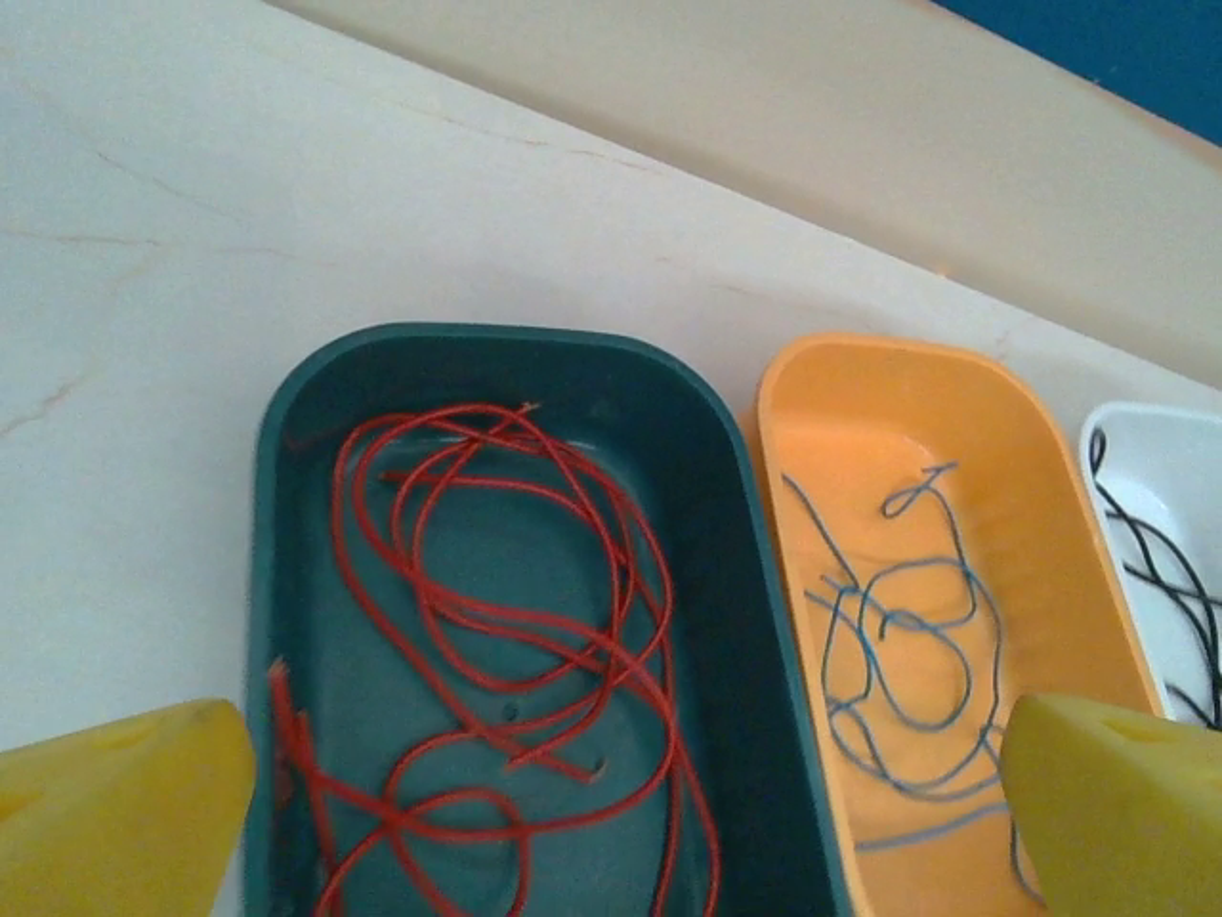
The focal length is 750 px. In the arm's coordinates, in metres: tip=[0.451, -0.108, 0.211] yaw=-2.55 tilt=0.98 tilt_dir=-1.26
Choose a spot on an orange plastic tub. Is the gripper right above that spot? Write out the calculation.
Orange plastic tub: at (854, 411)
Going straight down, the gripper lands at: (415, 800)
Offset right in the image ≈ 0.188 m
Offset up in the image ≈ 0.175 m
Image right, in the arm's axes = (cos(yaw), sin(yaw)) = (cos(-2.55), sin(-2.55)) = (-0.830, -0.558)
Image up, in the arm's axes = (-sin(yaw), cos(yaw)) = (0.558, -0.830)
Move = offset right × image right + offset up × image up = 0.188 × (-0.830, -0.558) + 0.175 × (0.558, -0.830) = (-0.058, -0.250) m
Target = tip + move = (0.451, -0.108) + (-0.058, -0.250) = (0.393, -0.358) m
Length of the move = √((-0.058)² + (-0.250)²) = 0.257 m
Lined up (within 0.02 m)? 0.257 ≥ 0.02, so no
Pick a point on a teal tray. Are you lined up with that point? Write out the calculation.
Teal tray: at (621, 400)
Going straight down, the gripper lands at: (415, 800)
Offset right in the image ≈ 0.058 m
Offset up in the image ≈ 0.143 m
Image right, in the arm's axes = (cos(yaw), sin(yaw)) = (cos(-2.55), sin(-2.55)) = (-0.830, -0.558)
Image up, in the arm's axes = (-sin(yaw), cos(yaw)) = (0.558, -0.830)
Move = offset right × image right + offset up × image up = 0.058 × (-0.830, -0.558) + 0.143 × (0.558, -0.830) = (0.032, -0.151) m
Target = tip + move = (0.451, -0.108) + (0.032, -0.151) = (0.483, -0.259) m
Length of the move = √(0.032² + (-0.151)²) = 0.154 m
Lined up (within 0.02 m)? 0.154 ≥ 0.02, so no
